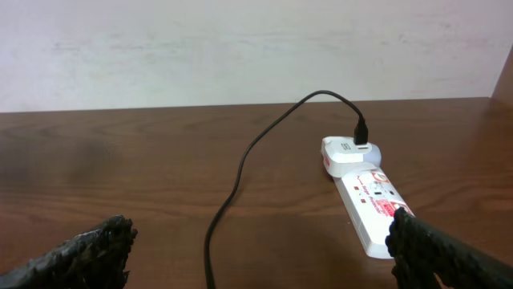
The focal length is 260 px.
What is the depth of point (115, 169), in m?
0.413
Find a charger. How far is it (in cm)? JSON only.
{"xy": [350, 156], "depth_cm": 32.6}
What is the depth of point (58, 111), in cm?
61.6
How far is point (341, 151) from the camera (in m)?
0.331
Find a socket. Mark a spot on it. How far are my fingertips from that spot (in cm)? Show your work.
Where the fingertips would meet: pixel (253, 238), depth ≈ 9.5 cm
Socket: pixel (368, 201), depth ≈ 30.0 cm
Ahead = object depth - fingertip depth = 30.0 - 9.5 = 20.5 cm
Right of the fingertips ≈ 13.2 cm
Down from the fingertips ≈ 3.3 cm
Total distance = sqrt(ahead^2 + right^2 + down^2) = sqrt(20.5^2 + 13.2^2 + 3.3^2) = 24.6 cm
